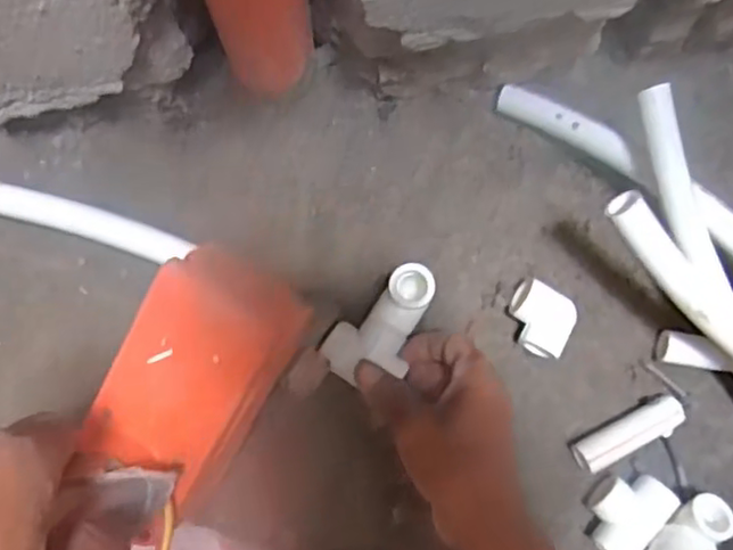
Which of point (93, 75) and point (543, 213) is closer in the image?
point (93, 75)

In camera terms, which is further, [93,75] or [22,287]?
[22,287]

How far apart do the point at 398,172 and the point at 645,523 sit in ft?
0.891

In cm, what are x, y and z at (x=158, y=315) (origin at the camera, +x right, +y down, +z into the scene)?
(-7.5, 1.5, 26.6)

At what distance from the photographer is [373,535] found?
0.486 meters

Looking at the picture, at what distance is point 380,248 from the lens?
49.8 cm

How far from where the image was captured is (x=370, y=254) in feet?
1.628

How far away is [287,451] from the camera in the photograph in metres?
0.494

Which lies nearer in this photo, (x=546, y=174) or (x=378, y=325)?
(x=378, y=325)

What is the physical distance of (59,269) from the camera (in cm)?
50.8

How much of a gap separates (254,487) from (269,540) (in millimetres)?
34

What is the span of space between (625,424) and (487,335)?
10.5 cm

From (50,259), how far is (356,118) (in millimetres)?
234

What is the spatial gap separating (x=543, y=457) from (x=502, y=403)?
92mm

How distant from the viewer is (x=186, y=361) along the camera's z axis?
0.872 ft

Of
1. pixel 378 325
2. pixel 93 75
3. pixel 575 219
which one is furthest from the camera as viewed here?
pixel 575 219

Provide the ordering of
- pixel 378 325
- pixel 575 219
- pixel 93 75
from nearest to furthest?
pixel 93 75, pixel 378 325, pixel 575 219

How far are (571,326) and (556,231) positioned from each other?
0.237 ft

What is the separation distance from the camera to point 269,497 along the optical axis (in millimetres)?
486

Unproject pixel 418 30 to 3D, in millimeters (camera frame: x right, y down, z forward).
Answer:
(28, -133, 397)

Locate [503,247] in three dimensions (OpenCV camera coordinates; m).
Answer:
(0.095, -0.019, 0.510)

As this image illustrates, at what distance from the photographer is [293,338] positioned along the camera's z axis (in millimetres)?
289

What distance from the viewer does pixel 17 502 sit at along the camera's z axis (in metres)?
0.183
